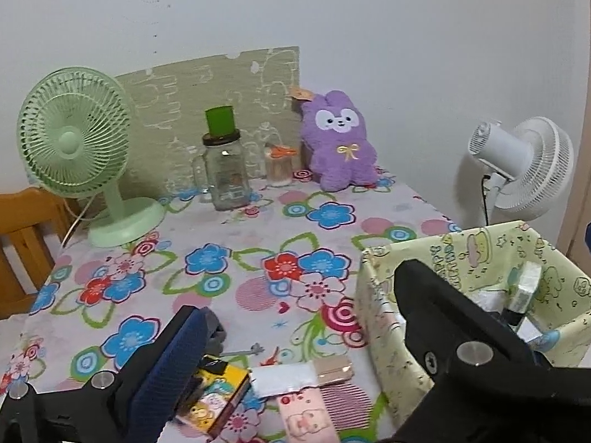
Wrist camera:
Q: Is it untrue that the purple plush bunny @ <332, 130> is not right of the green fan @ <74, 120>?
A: yes
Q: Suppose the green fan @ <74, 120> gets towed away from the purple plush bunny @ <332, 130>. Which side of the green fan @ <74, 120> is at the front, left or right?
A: left
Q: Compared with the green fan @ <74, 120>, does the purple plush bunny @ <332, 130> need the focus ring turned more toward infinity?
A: yes
